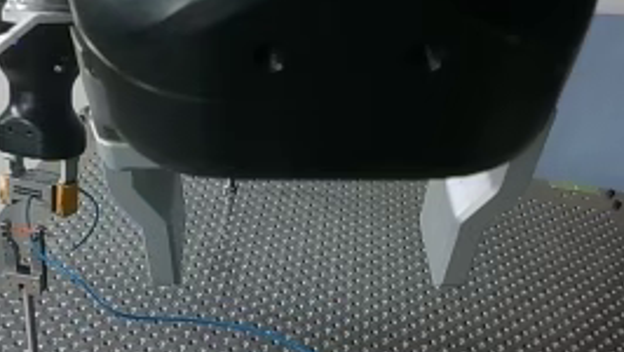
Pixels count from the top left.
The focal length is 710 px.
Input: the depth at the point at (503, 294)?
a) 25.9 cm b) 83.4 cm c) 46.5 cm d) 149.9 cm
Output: b
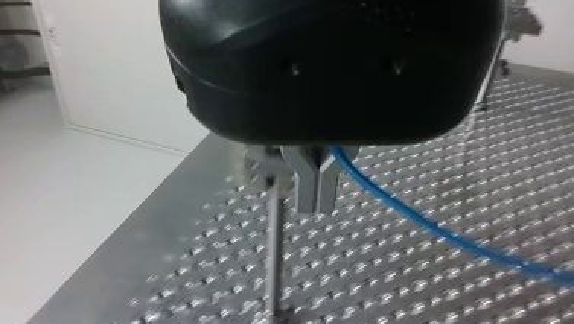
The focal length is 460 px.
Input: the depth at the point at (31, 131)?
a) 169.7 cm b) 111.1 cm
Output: a
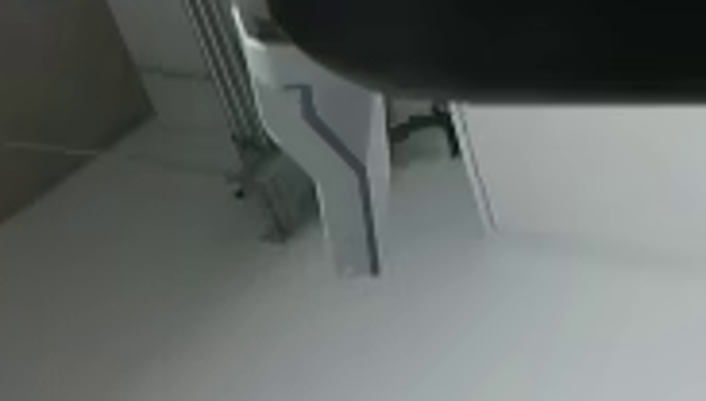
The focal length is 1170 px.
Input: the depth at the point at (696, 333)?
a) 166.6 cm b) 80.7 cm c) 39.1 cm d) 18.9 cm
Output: a
